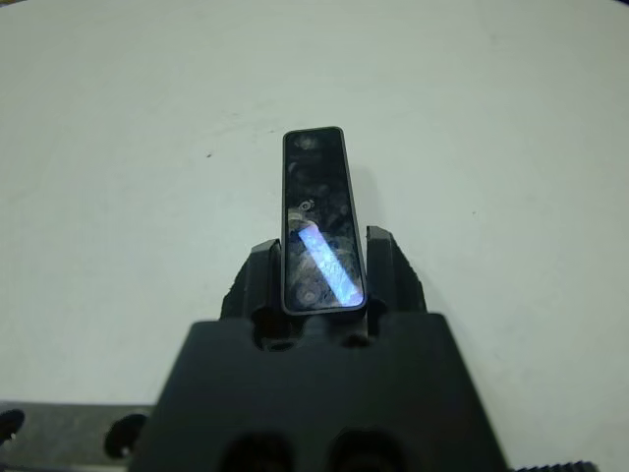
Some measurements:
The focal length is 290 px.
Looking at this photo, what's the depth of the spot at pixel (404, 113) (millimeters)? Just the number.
181

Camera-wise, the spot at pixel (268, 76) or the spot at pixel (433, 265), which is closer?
spot at pixel (433, 265)

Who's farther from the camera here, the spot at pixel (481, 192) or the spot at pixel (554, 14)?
spot at pixel (554, 14)

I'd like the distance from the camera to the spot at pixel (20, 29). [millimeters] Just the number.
273

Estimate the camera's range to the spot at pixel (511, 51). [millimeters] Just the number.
232

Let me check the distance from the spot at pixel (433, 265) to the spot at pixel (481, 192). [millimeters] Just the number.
53

